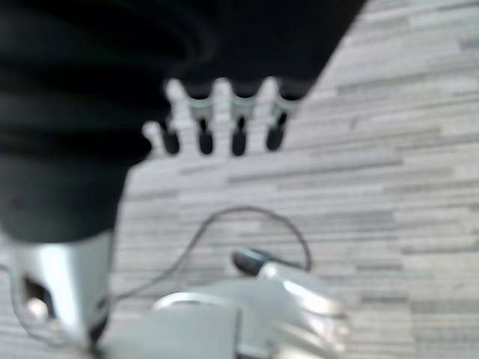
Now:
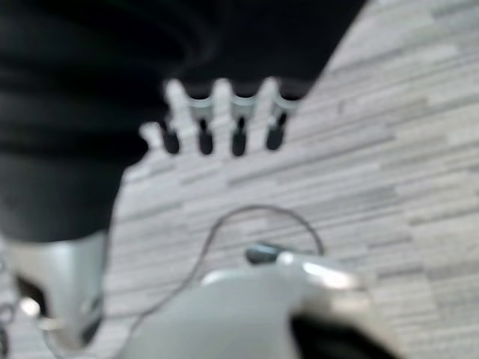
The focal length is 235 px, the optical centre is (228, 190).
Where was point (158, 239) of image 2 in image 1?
[147, 225]
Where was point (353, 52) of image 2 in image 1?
[375, 70]
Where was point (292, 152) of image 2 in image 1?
[297, 159]
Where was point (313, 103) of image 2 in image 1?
[326, 114]
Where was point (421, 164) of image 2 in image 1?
[424, 193]
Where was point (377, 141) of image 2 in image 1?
[384, 163]
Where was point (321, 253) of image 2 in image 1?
[308, 266]
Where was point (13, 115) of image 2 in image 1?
on the gripper
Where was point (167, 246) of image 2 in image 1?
[155, 233]
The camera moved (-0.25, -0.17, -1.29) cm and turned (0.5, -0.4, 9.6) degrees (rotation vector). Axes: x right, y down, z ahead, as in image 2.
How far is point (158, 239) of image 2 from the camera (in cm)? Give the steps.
Same point in image 1: (147, 225)
Lens distortion: small
Without the rotation = (147, 225) rotated by (-0.5, 0.4, -9.6) degrees = (156, 240)
Parallax in x = 156 - 158 = -2 px, too small to triangulate
Depth ~ 76.4 cm
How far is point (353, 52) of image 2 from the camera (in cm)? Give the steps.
Same point in image 1: (375, 70)
Lens distortion: small
Without the rotation = (375, 70) rotated by (-0.5, 0.4, -9.6) degrees = (355, 49)
Parallax in y = 49 - 52 = -3 px, too small to triangulate
Depth ~ 62.1 cm
